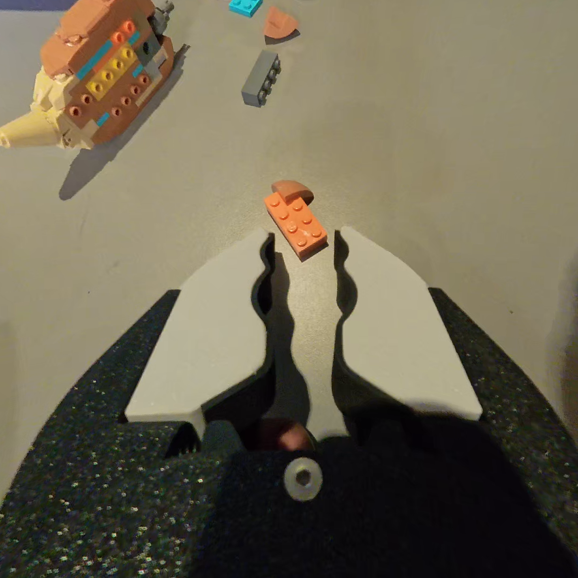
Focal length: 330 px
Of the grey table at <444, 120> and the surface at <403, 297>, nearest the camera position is the surface at <403, 297>.
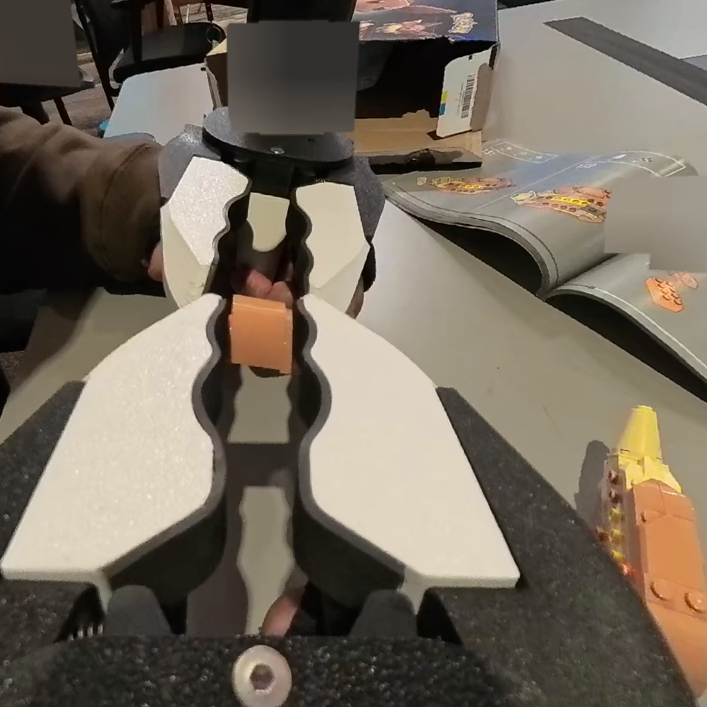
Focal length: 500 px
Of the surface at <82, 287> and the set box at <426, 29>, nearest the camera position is the surface at <82, 287>.
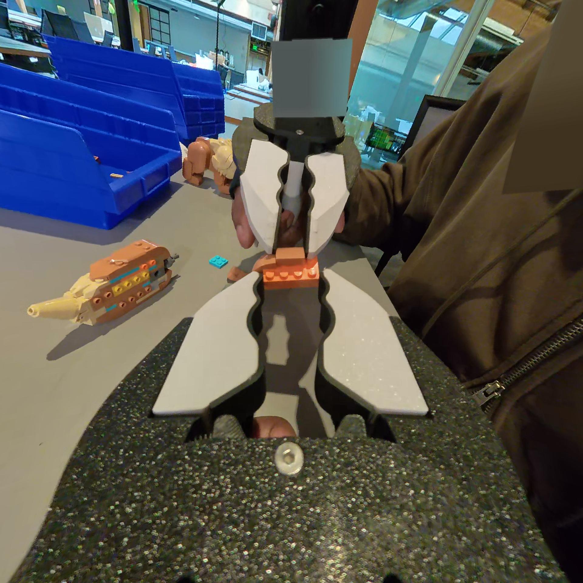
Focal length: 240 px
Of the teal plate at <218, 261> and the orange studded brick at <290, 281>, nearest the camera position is the orange studded brick.
